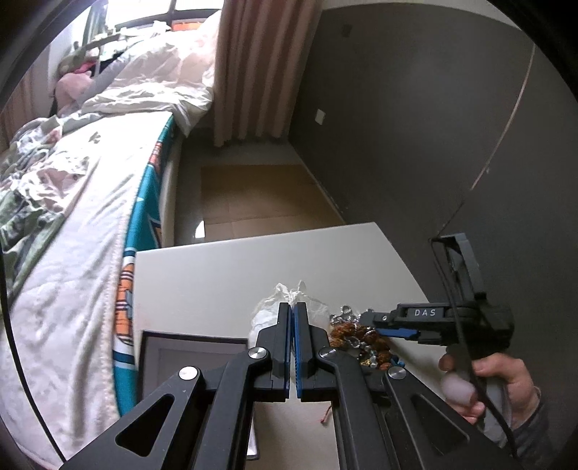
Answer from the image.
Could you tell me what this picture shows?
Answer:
A view over a black gripper shows a white table with beads, a crumpled clear wrapper and a white tray on it, with a hand holding a black device on the right and a messy bed on the left.
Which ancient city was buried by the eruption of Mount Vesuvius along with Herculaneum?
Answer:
Pompeii was buried along with Herculaneum in AD 79.
Quick sanity check: the spot at (337, 351) more than 0.04 m out from the camera?
Answer:
yes
Estimate the distance from the camera to the white counter at pixel (224, 275). [m]
Answer:
0.291 m
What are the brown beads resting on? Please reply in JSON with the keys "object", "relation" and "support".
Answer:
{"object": "brown beads", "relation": "on", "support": "white table"}
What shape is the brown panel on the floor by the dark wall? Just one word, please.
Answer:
Rectangular
